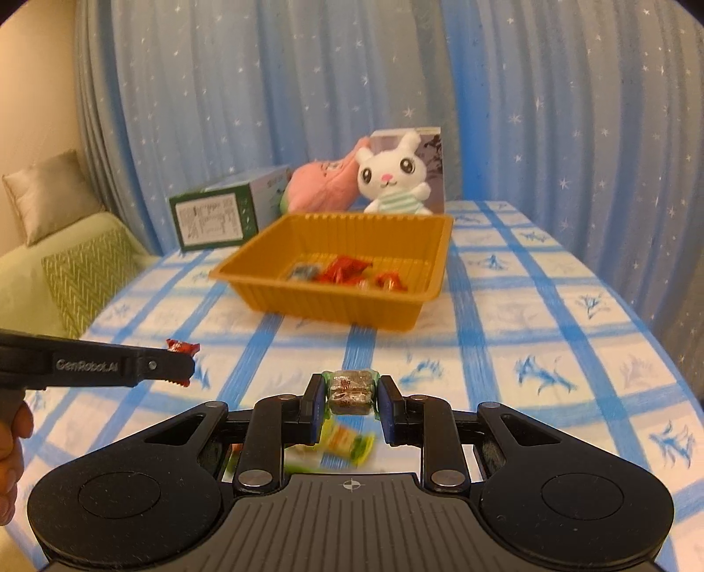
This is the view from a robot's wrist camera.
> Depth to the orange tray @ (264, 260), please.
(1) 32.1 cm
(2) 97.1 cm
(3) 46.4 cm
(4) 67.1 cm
3
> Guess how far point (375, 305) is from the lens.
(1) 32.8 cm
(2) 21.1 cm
1
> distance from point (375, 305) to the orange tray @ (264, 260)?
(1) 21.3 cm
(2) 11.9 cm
1
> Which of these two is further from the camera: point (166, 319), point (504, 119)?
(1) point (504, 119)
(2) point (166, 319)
1
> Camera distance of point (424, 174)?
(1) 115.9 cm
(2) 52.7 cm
2
